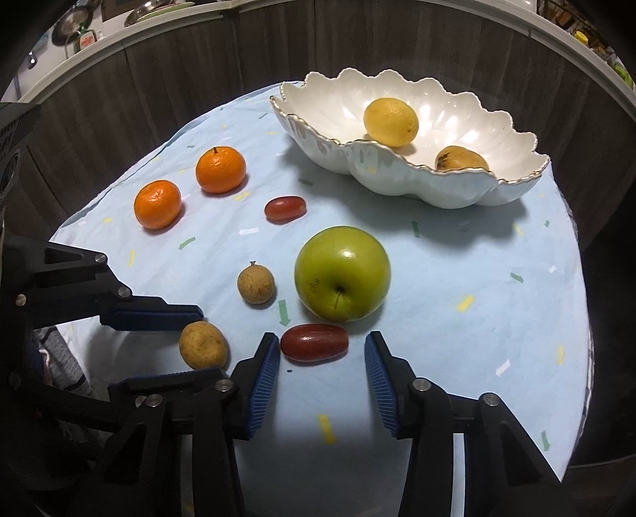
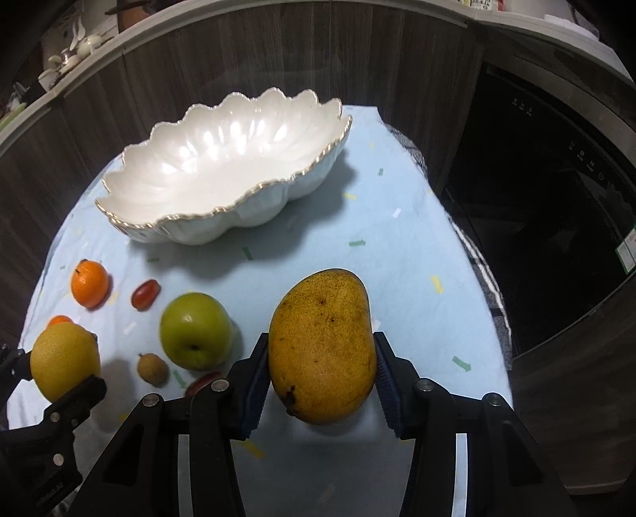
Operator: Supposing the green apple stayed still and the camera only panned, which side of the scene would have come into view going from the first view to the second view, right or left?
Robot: right
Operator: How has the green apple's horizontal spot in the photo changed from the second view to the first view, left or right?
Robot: right
